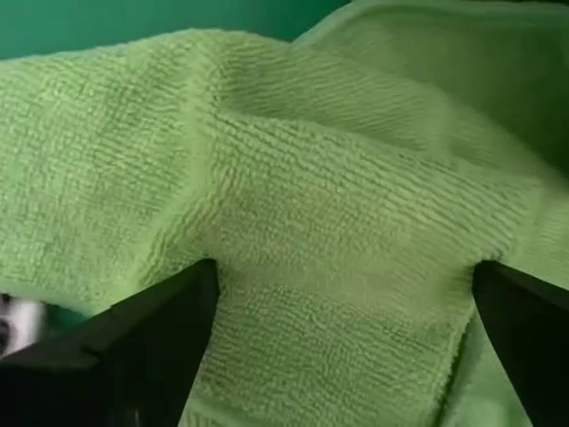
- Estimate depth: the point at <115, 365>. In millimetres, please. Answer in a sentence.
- The estimated depth of the point at <115, 365> from the camera is 62 mm.
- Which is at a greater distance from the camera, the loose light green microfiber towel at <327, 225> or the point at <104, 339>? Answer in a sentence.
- Checking the loose light green microfiber towel at <327, 225> against the point at <104, 339>, the farther from the camera turns out to be the loose light green microfiber towel at <327, 225>.
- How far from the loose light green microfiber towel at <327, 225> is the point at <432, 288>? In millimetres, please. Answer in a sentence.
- The distance of the point at <432, 288> from the loose light green microfiber towel at <327, 225> is about 37 mm.
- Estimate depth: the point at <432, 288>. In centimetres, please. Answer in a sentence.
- The point at <432, 288> lies at roughly 10.8 cm from the camera.
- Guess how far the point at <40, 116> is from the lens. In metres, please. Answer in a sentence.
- In this image, the depth of the point at <40, 116> is roughly 0.109 m.
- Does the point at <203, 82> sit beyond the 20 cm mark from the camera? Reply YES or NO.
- NO
